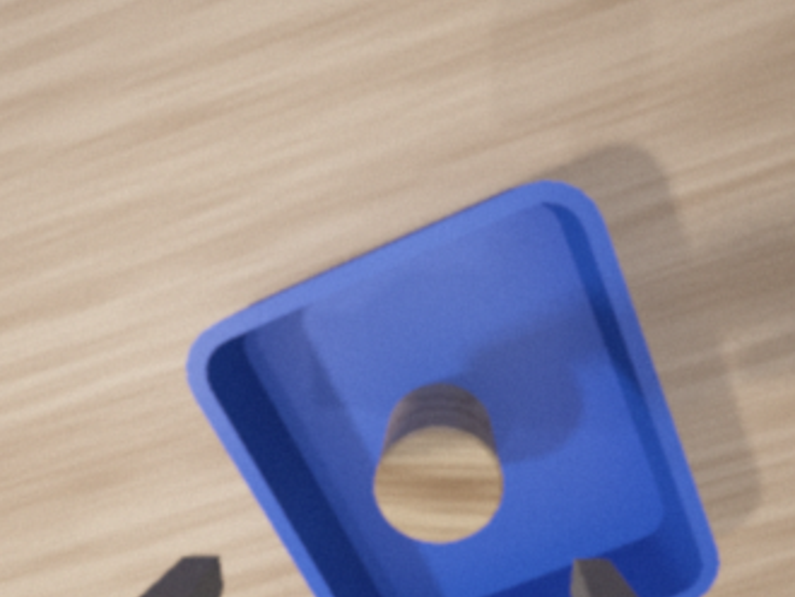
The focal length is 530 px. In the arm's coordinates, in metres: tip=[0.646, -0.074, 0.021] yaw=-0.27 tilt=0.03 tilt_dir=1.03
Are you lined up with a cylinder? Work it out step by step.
Cylinder: pixel (439, 465)
Going straight down, the gripper lands at: (409, 479)
Error right in the image ≈ 0.009 m
Error up in the image ≈ 0.005 m
Image right, in the arm's axes = (cos(yaw), sin(yaw)) = (cos(-0.27), sin(-0.27)) = (0.964, -0.267)
Image up, in the arm's axes = (-sin(yaw), cos(yaw)) = (0.267, 0.964)
Move = error right · image right + error up · image up = 0.009 · (0.964, -0.267) + 0.005 · (0.267, 0.964) = (0.010, 0.002) m
New position = tip + move = (0.646, -0.074) + (0.010, 0.002) = (0.656, -0.072) m
Distance to move = √(0.010² + 0.002²) = 0.010 m
Lined up (within 0.02 m)? 0.010 < 0.02, so yes
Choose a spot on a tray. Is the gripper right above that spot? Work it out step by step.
Tray: pixel (538, 398)
Going straight down, the gripper lands at: (409, 479)
Error right in the image ≈ 0.045 m
Error up in the image ≈ 0.010 m
Image right, in the arm's axes = (cos(yaw), sin(yaw)) = (cos(-0.27), sin(-0.27)) = (0.964, -0.267)
Image up, in the arm's axes = (-sin(yaw), cos(yaw)) = (0.267, 0.964)
Move = error right · image right + error up · image up = 0.045 · (0.964, -0.267) + 0.010 · (0.267, 0.964) = (0.046, -0.002) m
New position = tip + move = (0.646, -0.074) + (0.046, -0.002) = (0.692, -0.076) m
Distance to move = √(0.046² + (-0.002)²) = 0.046 m
Lined up (within 0.02 m)? 0.046 ≥ 0.02, so no
